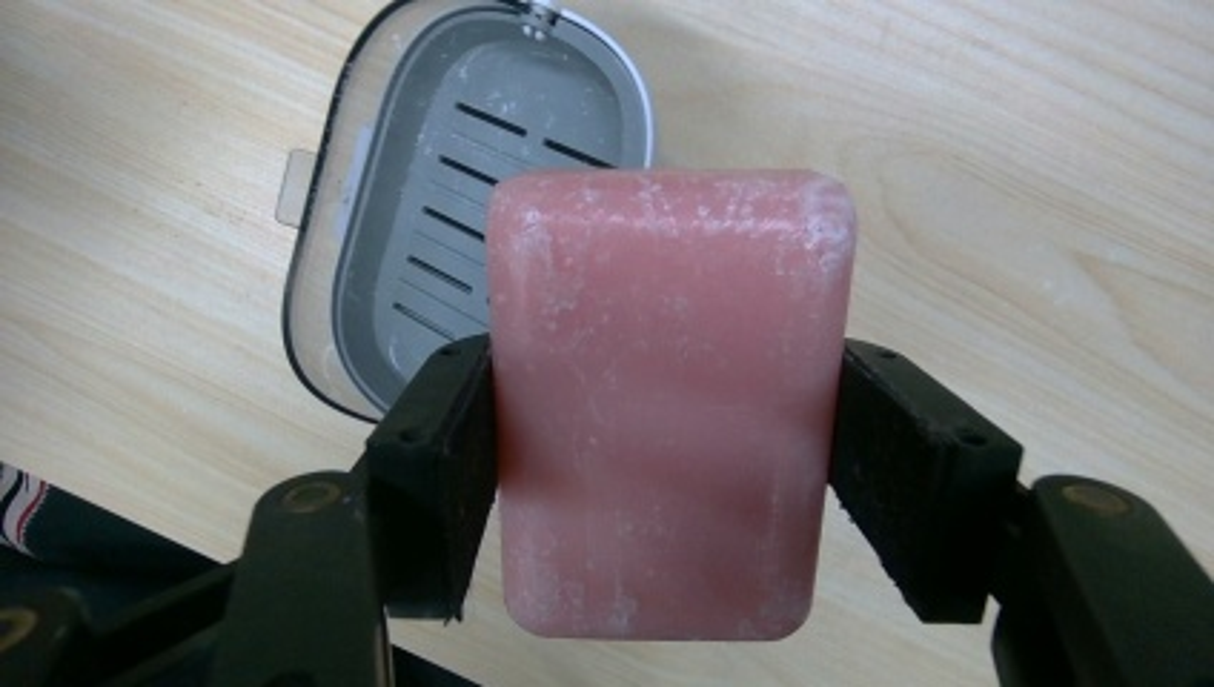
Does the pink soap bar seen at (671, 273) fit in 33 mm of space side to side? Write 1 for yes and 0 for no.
0
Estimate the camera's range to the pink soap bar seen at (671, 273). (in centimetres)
7.8 cm
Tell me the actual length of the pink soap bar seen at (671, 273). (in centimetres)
6.6 cm
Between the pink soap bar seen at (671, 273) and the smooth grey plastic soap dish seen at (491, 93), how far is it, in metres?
0.127 m
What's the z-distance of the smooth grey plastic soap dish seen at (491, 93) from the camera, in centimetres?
18.0 cm
